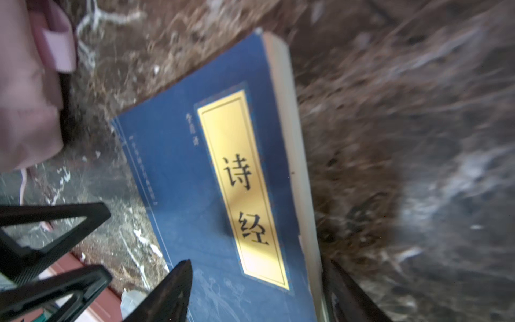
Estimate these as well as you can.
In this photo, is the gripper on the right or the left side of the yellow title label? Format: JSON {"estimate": "right"}
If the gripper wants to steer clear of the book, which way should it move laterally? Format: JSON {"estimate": "right"}
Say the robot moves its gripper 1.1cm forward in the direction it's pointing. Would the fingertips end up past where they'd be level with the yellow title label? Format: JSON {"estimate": false}
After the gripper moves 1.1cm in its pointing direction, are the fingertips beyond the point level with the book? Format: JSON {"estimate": false}
